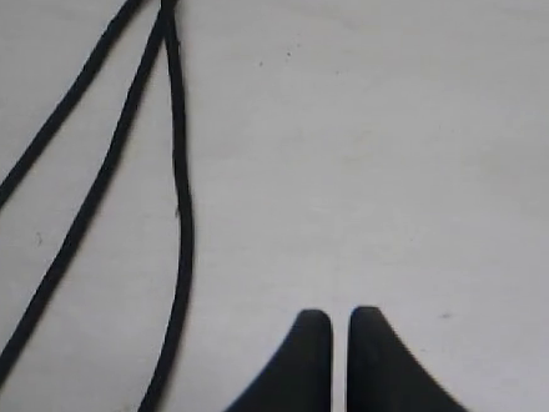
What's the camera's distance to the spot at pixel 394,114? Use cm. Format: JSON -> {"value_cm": 30.2}
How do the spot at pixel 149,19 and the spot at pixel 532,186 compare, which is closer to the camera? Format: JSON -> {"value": "spot at pixel 532,186"}
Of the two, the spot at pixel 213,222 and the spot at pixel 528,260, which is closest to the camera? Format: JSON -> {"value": "spot at pixel 528,260"}
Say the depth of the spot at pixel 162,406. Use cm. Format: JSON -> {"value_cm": 28.2}
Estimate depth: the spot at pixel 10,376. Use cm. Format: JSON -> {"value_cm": 30.7}
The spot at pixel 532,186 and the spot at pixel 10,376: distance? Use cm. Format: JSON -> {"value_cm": 26.1}
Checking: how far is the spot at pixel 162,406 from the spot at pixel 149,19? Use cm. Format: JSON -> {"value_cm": 21.5}
